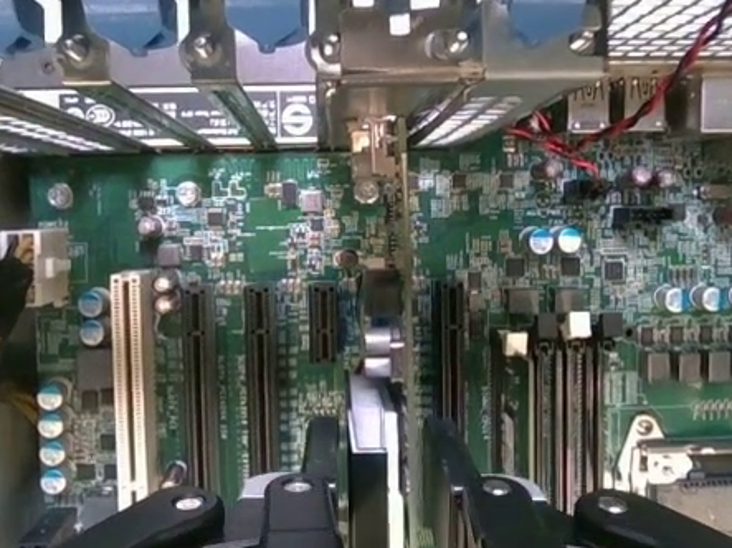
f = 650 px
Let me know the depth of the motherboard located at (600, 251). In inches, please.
8.7 inches

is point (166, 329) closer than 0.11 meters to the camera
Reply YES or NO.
NO

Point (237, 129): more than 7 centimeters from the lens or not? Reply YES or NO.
YES

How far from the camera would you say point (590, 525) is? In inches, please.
3.9 inches

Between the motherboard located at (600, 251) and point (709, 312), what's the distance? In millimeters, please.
43 millimeters

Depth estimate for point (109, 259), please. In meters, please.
0.210 meters

